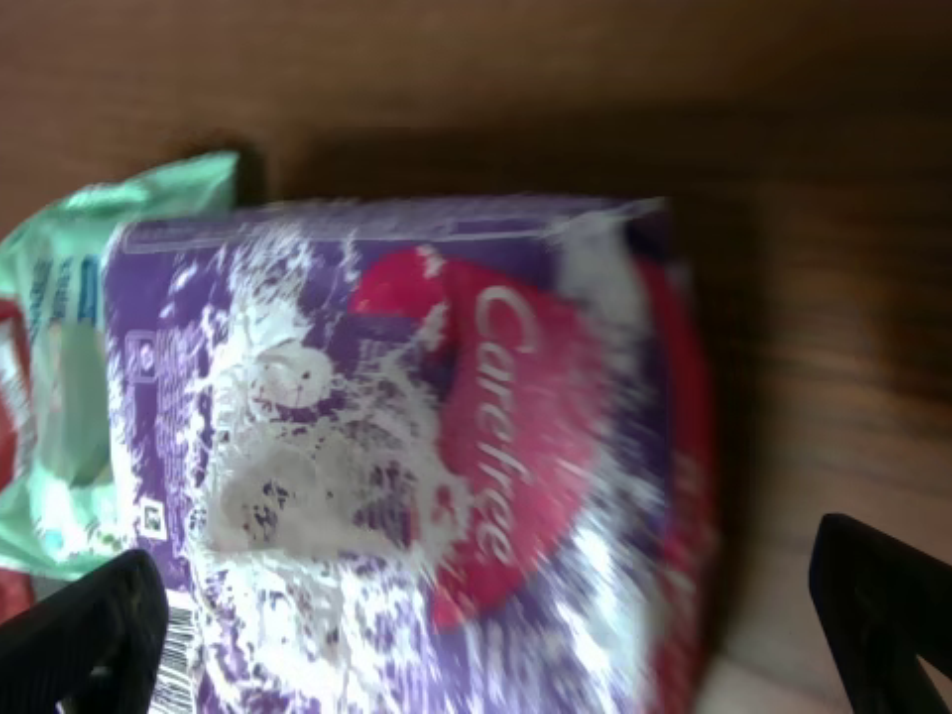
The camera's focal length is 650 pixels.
Measured from the camera, the mint-green packet at pixel column 44, row 532 is 17.4 centimetres away.
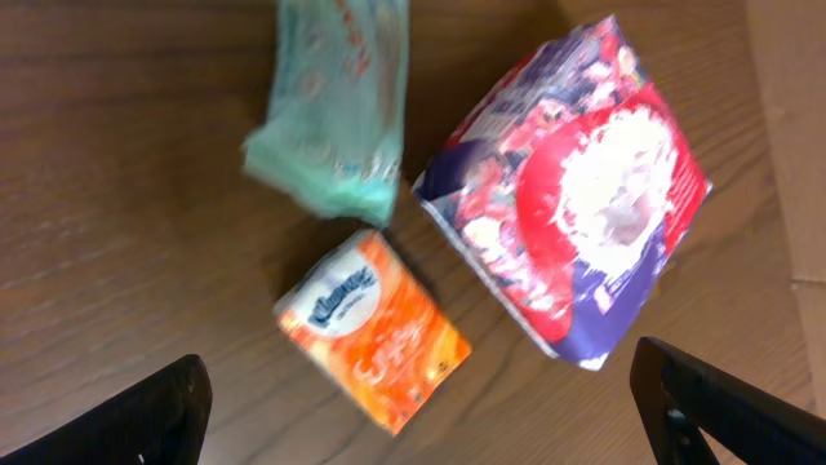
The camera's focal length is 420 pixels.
Measured from the camera, the red-purple package at pixel column 563, row 187 is 17.5 centimetres away.
